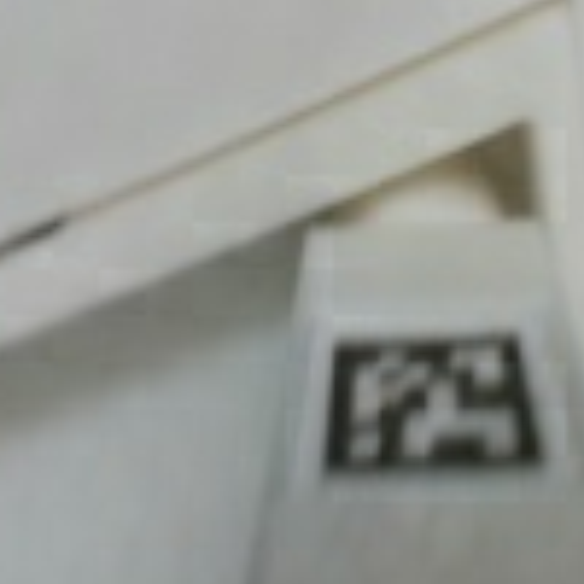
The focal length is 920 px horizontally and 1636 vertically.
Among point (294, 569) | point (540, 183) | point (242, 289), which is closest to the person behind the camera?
point (294, 569)

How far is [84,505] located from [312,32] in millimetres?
70

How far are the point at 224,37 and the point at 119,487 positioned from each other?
59 millimetres

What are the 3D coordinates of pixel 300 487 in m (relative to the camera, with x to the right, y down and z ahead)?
(0.001, 0.010, 0.084)

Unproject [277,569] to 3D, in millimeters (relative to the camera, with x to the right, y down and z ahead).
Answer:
(-1, 13, 76)

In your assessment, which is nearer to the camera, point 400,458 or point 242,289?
point 400,458

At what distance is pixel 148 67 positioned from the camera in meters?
0.120

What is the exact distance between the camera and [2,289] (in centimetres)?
12.7

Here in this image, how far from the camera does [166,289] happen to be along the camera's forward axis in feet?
0.503

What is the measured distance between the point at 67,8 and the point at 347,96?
3.6 cm

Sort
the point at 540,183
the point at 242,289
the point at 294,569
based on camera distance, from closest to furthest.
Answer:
the point at 294,569
the point at 540,183
the point at 242,289

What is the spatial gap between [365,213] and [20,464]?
0.232ft

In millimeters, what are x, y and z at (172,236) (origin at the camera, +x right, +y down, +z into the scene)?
(-16, -4, 124)

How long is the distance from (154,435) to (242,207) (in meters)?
0.044

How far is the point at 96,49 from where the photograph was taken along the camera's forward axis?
12.1 cm

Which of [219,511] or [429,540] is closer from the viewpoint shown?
[429,540]

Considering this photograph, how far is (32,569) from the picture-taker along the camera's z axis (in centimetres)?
16.5

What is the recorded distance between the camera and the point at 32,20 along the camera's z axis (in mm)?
121

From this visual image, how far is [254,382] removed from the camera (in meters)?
0.155

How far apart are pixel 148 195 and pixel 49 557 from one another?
0.186ft

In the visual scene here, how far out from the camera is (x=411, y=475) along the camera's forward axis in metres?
0.083

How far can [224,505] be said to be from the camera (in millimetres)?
159
